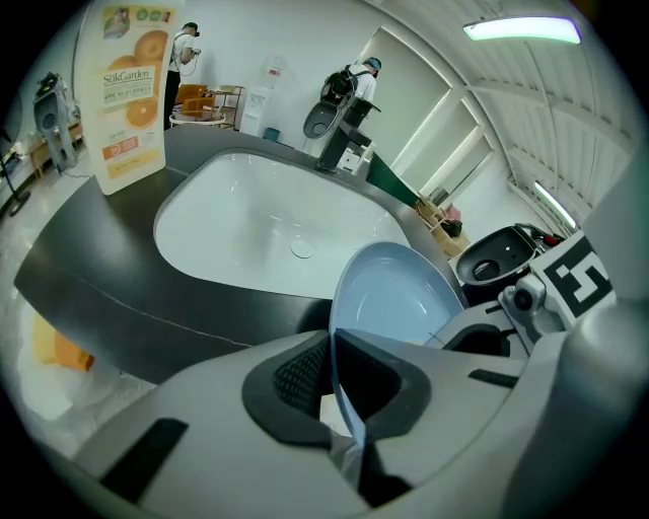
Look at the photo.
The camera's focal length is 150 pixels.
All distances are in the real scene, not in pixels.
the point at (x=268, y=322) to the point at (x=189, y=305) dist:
2.4 inches
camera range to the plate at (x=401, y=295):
7.1 inches
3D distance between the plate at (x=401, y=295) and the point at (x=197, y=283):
8.4 inches
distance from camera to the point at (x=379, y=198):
16.9 inches
